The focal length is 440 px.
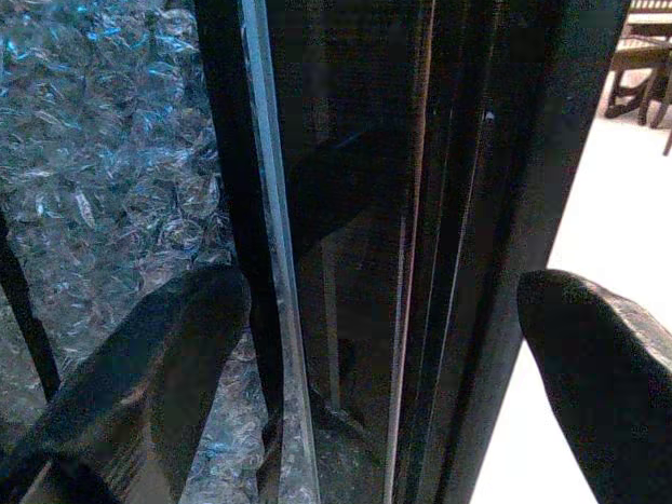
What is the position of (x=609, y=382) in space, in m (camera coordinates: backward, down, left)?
(-0.071, 0.021, -0.044)

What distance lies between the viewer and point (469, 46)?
0.081 m

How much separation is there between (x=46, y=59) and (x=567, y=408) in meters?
0.116

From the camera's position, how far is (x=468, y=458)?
0.165 metres

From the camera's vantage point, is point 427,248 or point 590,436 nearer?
point 590,436

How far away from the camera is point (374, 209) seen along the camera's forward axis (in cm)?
9.6

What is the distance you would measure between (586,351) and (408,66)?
6.1cm

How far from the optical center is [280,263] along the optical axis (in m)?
0.105

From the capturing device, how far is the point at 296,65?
0.271ft

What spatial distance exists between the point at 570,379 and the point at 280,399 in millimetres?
80

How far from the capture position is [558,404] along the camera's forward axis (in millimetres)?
85

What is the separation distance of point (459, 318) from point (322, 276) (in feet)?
0.128

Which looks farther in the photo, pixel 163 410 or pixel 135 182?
pixel 135 182

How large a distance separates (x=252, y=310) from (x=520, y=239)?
0.067m

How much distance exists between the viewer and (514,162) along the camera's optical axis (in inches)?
3.74

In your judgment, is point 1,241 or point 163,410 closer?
point 163,410

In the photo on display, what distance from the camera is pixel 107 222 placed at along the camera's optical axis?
0.316 feet

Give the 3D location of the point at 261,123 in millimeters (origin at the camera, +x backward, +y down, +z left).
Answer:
(-87, -26, 15)

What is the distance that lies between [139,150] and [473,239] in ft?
0.250

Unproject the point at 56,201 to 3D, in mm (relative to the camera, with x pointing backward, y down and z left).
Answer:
(-94, -11, 60)

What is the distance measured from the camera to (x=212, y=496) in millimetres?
143
